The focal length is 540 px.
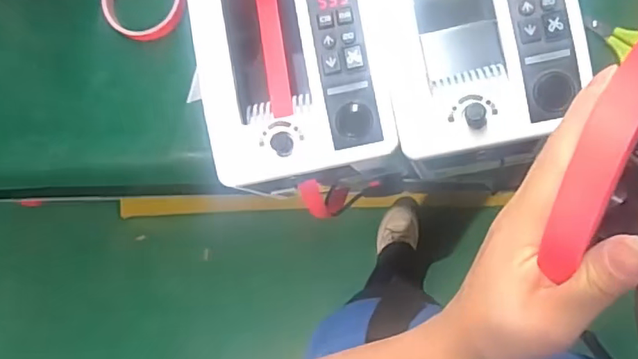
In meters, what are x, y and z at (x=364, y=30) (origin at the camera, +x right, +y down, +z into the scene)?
(0.032, -0.103, 0.372)

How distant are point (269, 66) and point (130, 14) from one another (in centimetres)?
23.6

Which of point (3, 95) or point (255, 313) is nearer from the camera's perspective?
point (3, 95)

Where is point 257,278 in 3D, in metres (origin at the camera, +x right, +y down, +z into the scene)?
(-0.183, 0.303, 1.681)

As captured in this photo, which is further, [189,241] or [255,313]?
[255,313]

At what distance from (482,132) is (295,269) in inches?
55.13

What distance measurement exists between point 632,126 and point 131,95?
1.662ft

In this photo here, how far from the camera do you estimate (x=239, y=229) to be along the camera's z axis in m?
1.611

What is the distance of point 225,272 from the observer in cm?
163.3

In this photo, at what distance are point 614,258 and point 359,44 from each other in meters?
0.238

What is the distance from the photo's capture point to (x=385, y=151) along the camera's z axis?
1.221 ft

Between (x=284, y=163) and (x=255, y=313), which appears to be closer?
(x=284, y=163)

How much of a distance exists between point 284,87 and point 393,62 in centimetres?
8.3

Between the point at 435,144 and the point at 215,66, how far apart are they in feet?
0.545

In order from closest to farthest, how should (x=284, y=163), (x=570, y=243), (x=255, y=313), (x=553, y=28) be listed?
(x=570, y=243), (x=553, y=28), (x=284, y=163), (x=255, y=313)

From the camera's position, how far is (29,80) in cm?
58.3

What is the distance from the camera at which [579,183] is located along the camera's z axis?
18.6 cm

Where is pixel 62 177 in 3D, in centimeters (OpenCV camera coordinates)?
(-27.6, -0.2, 61.6)

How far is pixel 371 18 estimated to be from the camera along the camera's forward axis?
372mm

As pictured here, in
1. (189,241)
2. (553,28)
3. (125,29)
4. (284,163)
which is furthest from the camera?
(189,241)

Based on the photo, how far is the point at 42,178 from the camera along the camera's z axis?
0.618m

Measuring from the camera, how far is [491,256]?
0.732 feet

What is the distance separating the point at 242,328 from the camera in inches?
68.06
